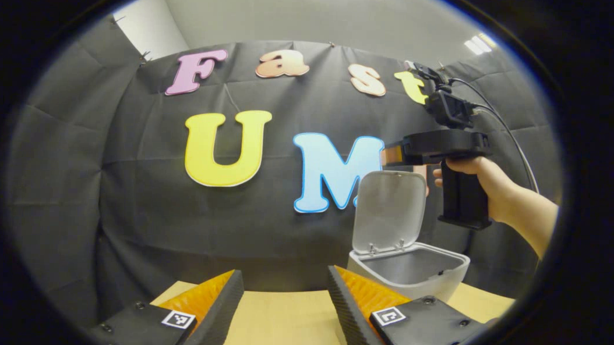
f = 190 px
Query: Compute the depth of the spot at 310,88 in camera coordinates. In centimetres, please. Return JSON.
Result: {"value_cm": 75}
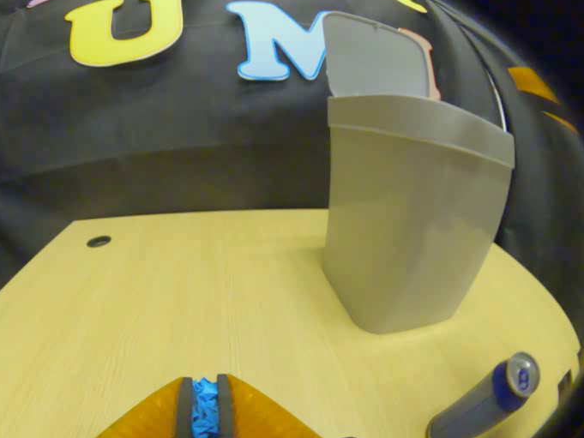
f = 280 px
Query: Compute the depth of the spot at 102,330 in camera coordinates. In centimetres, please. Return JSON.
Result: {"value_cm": 25}
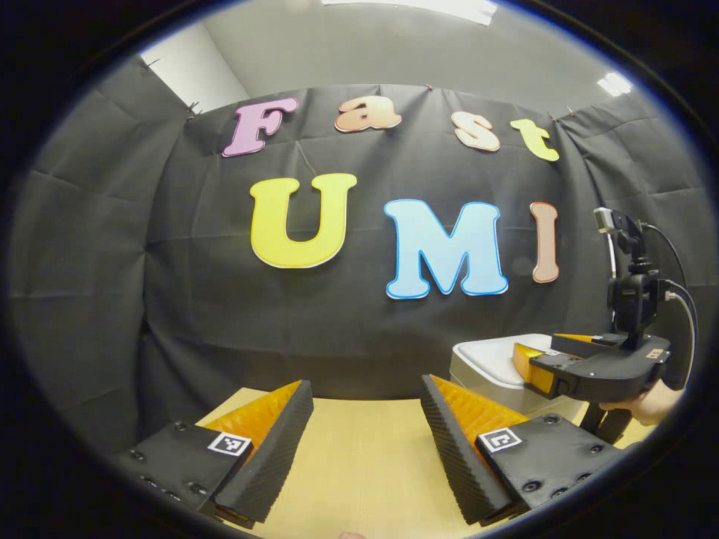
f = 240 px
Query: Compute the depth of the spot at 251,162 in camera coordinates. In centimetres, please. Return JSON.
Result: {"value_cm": 73}
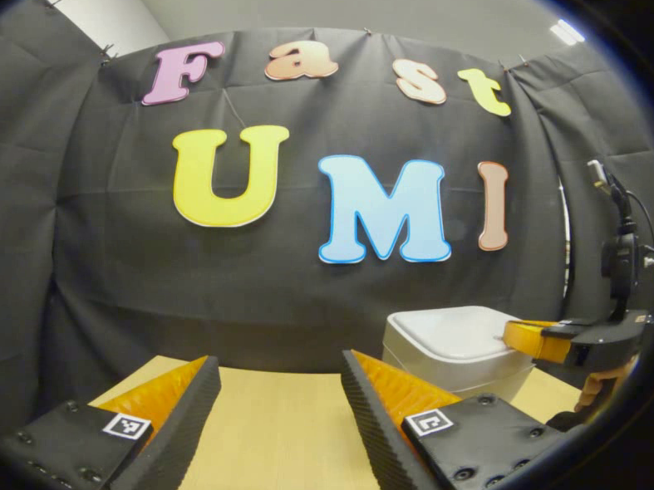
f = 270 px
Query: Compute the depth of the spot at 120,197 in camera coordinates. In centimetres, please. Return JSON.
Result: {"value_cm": 64}
